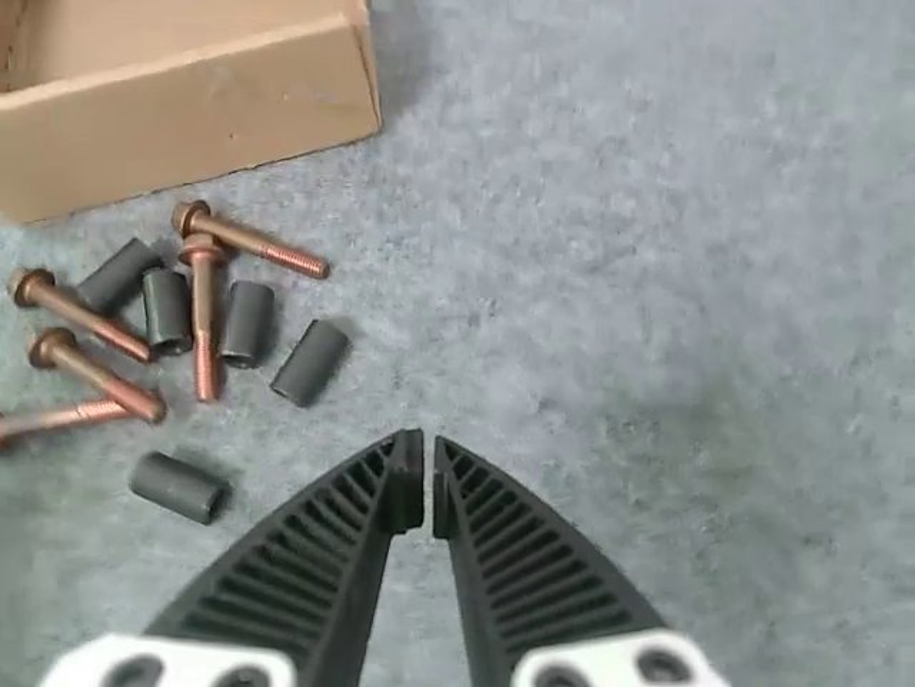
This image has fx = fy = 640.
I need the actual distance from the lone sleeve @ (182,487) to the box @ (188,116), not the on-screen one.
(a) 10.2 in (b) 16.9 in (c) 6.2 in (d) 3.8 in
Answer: (c) 6.2 in
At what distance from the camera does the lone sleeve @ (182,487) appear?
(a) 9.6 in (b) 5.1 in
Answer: (a) 9.6 in
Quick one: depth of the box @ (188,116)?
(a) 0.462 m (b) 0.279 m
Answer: (b) 0.279 m
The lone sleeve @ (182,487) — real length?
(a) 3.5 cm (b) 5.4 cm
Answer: (a) 3.5 cm
